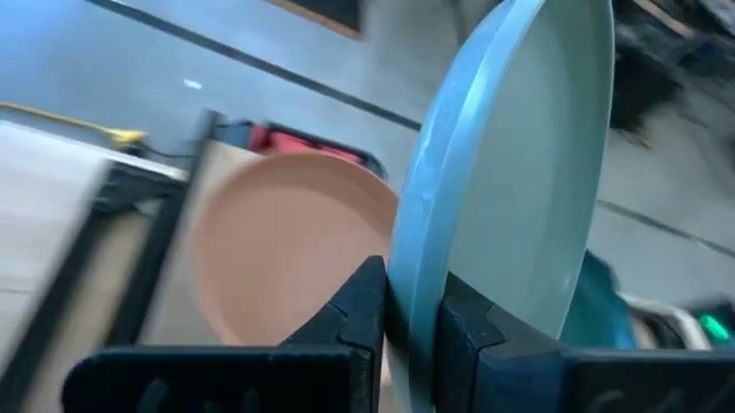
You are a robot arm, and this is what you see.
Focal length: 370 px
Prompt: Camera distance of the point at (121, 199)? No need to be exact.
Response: 37 centimetres

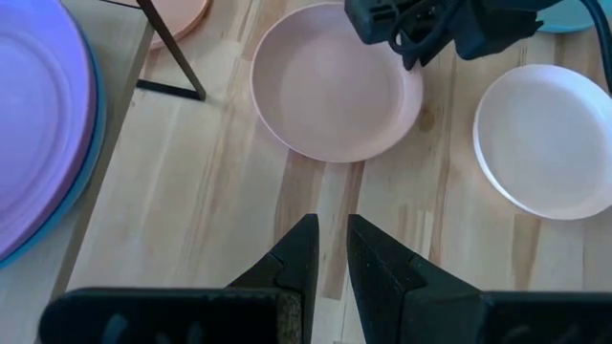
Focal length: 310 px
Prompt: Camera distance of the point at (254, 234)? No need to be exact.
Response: 34 centimetres

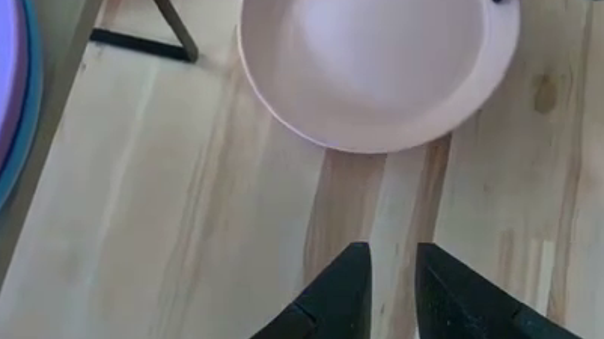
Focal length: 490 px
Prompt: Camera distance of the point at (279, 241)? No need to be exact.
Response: 34 centimetres

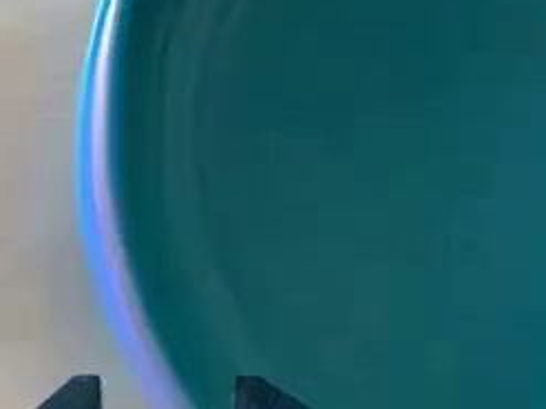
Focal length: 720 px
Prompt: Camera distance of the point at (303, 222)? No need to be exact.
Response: 17 centimetres

